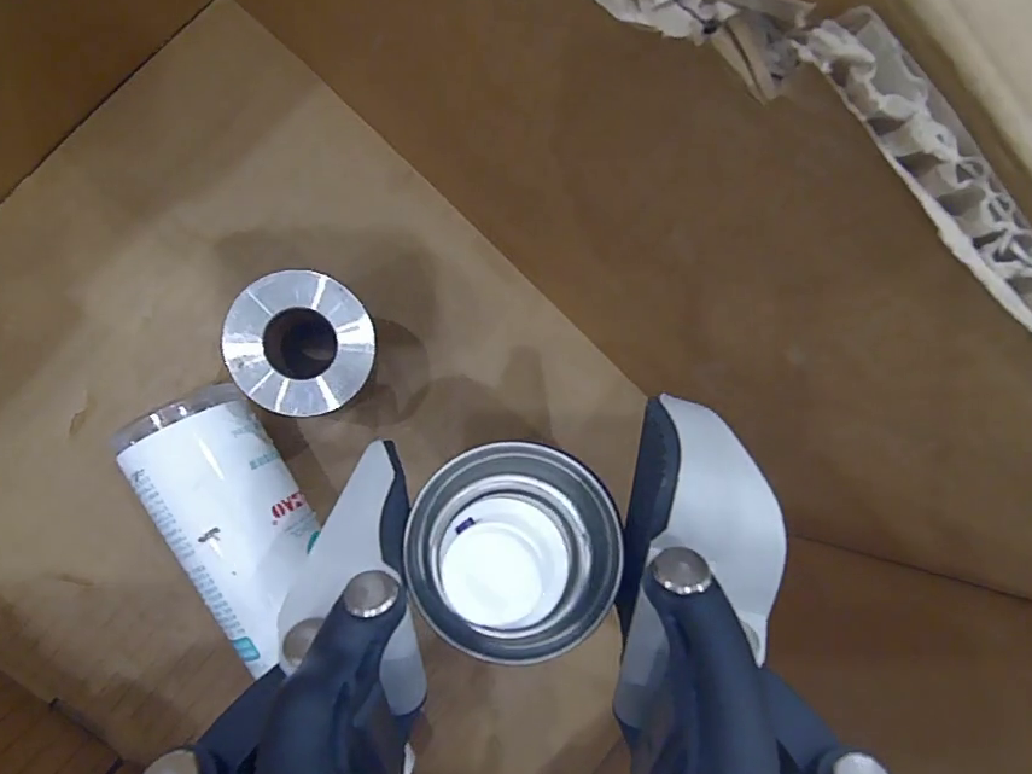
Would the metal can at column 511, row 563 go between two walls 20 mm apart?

No

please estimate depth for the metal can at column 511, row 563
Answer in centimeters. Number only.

10.3

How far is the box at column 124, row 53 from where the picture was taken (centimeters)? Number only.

17.7

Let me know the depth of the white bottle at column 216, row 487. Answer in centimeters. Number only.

17.0

